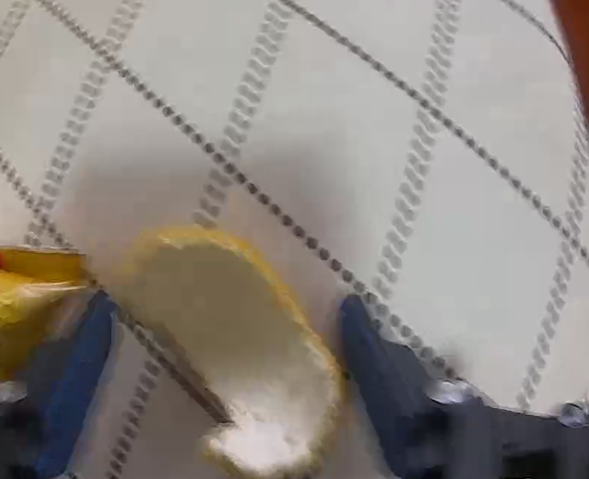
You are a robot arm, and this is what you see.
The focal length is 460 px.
**Question:** Does point <461, 88> sit beyond the 20 centimetres mark from the camera?
**Answer:** no

**Question:** Give the depth of point <295, 127> relative to the camera.
**Answer:** 13.9 centimetres

**Question:** Which has the larger distance to the camera, point <516, 173> or point <56, 429>?
**Answer:** point <516, 173>

**Question:** So how far is point <56, 429> from point <516, 173>?
**Answer:** 14.2 centimetres

**Question:** Find the distance between point <539, 345> and point <114, 145>.
**Answer:** 15.5 centimetres

**Question:** Work out how far point <114, 145> is from the camera's viewpoint.
**Answer:** 14.2 centimetres

